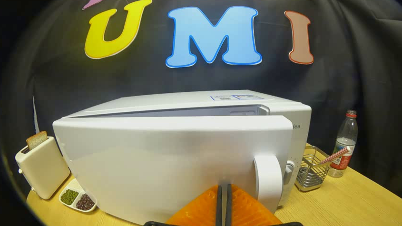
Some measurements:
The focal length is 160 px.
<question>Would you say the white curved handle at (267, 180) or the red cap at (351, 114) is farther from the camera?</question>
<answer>red cap</answer>
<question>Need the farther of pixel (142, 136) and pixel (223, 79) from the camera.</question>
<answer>pixel (223, 79)</answer>
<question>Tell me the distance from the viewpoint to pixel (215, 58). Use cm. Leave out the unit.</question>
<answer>50.6</answer>
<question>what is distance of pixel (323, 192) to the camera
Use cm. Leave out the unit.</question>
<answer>23.5</answer>
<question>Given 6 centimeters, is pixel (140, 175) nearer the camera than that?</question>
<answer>no</answer>
